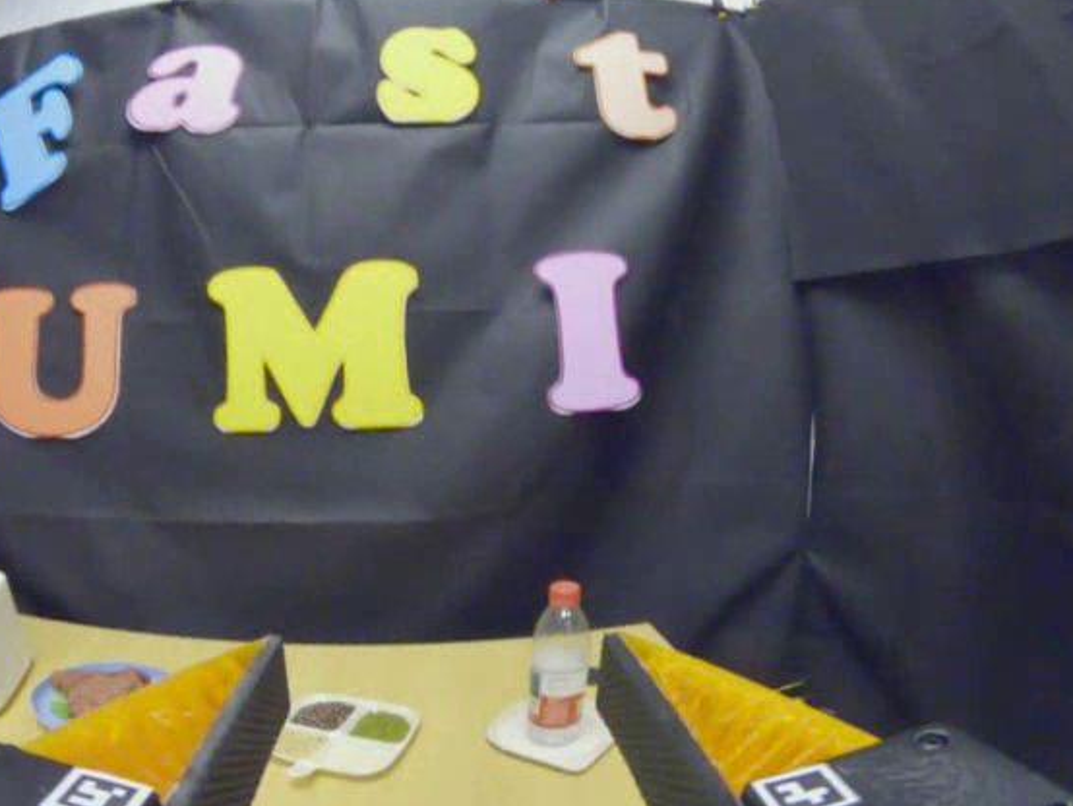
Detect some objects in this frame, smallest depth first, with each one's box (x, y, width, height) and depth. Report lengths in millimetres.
1. white divided plate: [273, 694, 145, 85]; 531 mm
2. plastic bottle: [527, 579, 64, 167]; 545 mm
3. white divided plate: [486, 698, 128, 75]; 581 mm
4. colorful foam letter: [126, 45, 118, 89]; 1039 mm
5. colorful foam letter: [207, 260, 217, 174]; 1045 mm
6. colorful foam letter: [535, 252, 108, 163]; 1063 mm
7. colorful foam letter: [376, 27, 104, 97]; 1104 mm
8. colorful foam letter: [573, 31, 105, 110]; 1137 mm

